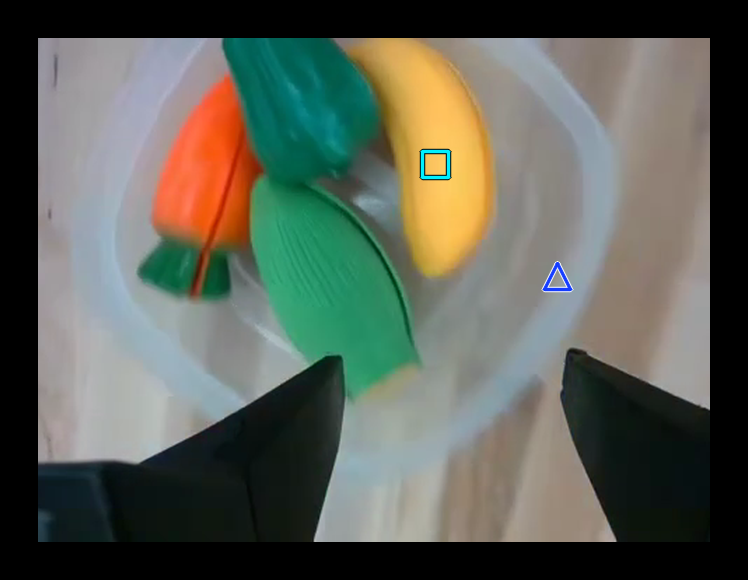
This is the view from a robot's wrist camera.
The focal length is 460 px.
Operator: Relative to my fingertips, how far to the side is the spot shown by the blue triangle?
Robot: 0.055 m to the right
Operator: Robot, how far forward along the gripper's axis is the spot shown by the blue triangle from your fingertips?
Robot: 0.093 m
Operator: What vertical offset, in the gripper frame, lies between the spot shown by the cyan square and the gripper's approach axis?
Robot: 0.044 m up
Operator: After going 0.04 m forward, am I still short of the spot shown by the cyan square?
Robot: yes
